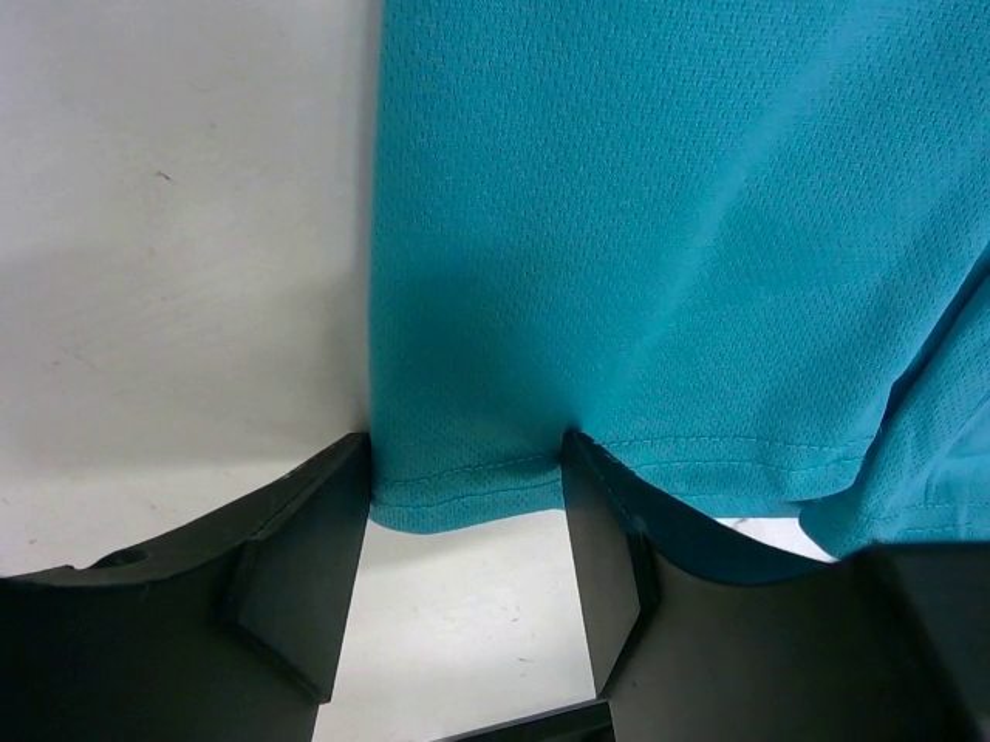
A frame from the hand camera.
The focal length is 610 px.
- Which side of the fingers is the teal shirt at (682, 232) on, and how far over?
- Right by 4.5 cm
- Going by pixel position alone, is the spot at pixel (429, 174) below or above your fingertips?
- Above
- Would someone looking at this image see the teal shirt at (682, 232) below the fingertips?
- No
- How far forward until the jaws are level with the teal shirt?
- Approx. 1.8 cm
